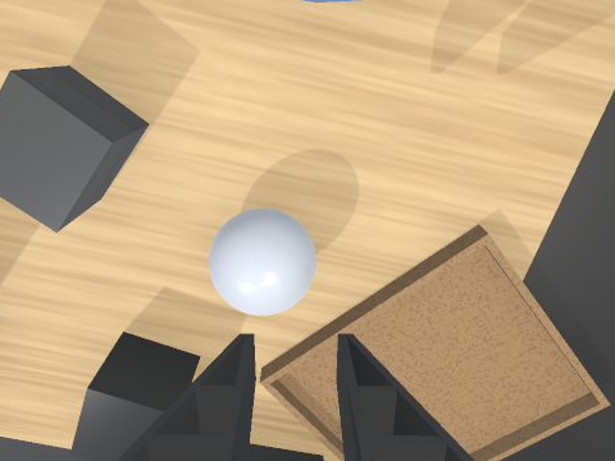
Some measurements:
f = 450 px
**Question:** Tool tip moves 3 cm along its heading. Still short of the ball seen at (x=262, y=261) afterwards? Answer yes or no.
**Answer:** Yes

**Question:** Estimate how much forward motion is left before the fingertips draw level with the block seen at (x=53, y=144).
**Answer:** About 5.7 cm

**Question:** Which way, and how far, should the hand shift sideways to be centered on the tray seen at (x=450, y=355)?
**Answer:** Right 7.5 cm

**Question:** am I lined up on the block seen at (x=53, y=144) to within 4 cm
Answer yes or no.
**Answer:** No

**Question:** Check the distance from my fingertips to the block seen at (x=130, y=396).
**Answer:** About 11.2 cm

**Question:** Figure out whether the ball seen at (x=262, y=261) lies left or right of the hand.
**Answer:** Left

